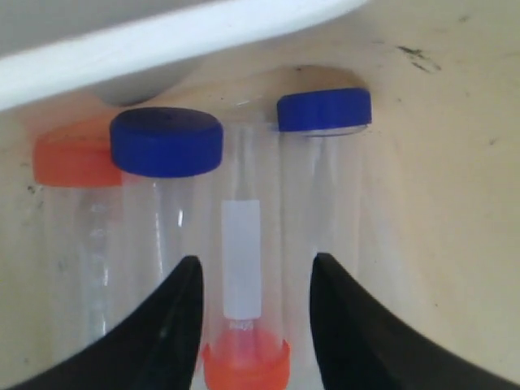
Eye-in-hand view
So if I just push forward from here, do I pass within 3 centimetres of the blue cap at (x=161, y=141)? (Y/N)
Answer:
N
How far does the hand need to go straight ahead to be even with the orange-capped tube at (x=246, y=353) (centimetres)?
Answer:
2.1
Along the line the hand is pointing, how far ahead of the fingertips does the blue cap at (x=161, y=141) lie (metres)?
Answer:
0.007
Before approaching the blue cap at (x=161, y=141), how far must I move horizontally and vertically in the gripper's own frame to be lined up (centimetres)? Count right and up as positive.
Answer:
(-2.6, 4.2)
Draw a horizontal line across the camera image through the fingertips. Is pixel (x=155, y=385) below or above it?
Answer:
below
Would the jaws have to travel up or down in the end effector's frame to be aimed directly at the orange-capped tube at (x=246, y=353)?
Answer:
down
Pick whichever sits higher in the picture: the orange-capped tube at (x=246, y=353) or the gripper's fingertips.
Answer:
the gripper's fingertips
